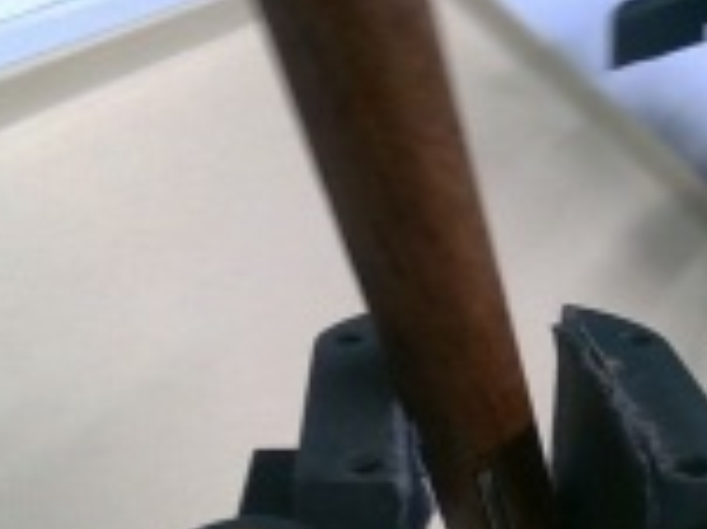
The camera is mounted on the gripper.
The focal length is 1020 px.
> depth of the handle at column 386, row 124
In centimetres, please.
8 centimetres
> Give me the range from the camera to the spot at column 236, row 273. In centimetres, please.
24 centimetres
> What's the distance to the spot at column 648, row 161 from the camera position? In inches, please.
15 inches
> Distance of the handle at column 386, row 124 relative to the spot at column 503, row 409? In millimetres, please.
29 millimetres
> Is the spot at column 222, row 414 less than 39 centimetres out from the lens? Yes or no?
yes
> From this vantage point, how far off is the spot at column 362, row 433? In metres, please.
0.08 metres
